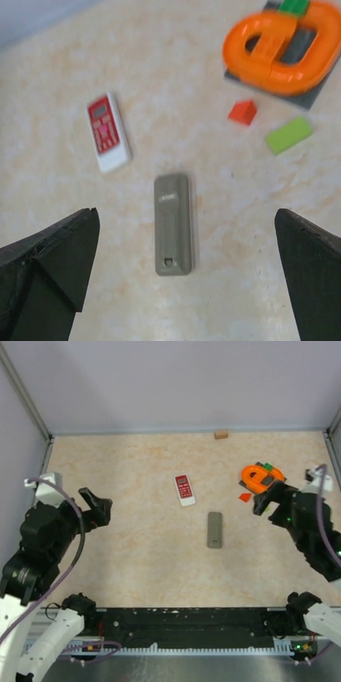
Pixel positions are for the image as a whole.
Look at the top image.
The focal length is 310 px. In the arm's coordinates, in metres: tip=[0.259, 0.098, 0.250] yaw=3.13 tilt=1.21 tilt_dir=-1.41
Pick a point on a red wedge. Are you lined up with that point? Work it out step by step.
Red wedge: pixel (242, 111)
Going straight down, the gripper lands at: (270, 247)
Error right in the picture ≈ -0.019 m
Error up in the picture ≈ 0.168 m
Picture right, in the arm's axes = (cos(yaw), sin(yaw)) = (cos(3.13), sin(3.13)) = (-1.000, 0.012)
Picture up, in the arm's axes = (-sin(yaw), cos(yaw)) = (-0.012, -1.000)
Move = error right × picture right + error up × picture up = -0.019 × (-1.000, 0.012) + 0.168 × (-0.012, -1.000) = (0.017, -0.168) m
Goal = tip + move = (0.259, 0.098) + (0.017, -0.168) = (0.276, -0.070) m
Distance to move = √(0.017² + (-0.168)²) = 0.169 m
Lined up (within 0.02 m)? 0.169 ≥ 0.02, so no
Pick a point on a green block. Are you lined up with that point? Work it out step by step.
Green block: pixel (289, 134)
Going straight down, the gripper lands at: (270, 247)
Error right in the picture ≈ 0.034 m
Error up in the picture ≈ 0.130 m
Picture right, in the arm's axes = (cos(yaw), sin(yaw)) = (cos(3.13), sin(3.13)) = (-1.000, 0.012)
Picture up, in the arm's axes = (-sin(yaw), cos(yaw)) = (-0.012, -1.000)
Move = error right × picture right + error up × picture up = 0.034 × (-1.000, 0.012) + 0.130 × (-0.012, -1.000) = (-0.036, -0.130) m
Goal = tip + move = (0.259, 0.098) + (-0.036, -0.130) = (0.223, -0.032) m
Distance to move = √((-0.036)² + (-0.130)²) = 0.135 m
Lined up (within 0.02 m)? 0.135 ≥ 0.02, so no
